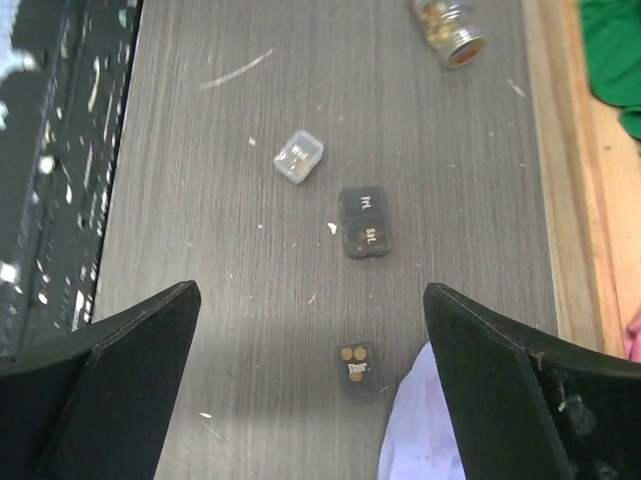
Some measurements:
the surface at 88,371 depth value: 8.1 centimeters.
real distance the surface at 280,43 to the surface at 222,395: 32.5 centimeters.
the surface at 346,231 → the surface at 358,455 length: 18.0 centimeters.
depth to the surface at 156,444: 11.4 centimeters.
